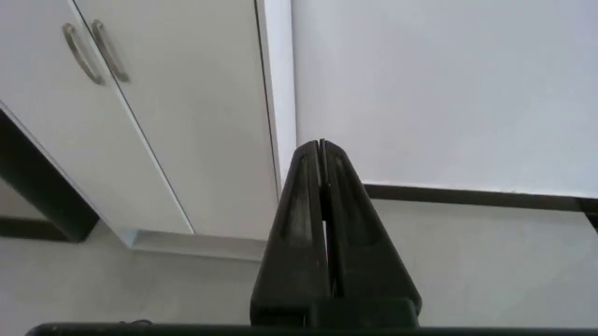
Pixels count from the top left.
The estimated depth of pixel [422, 277] from the camera is 82.5 centimeters.
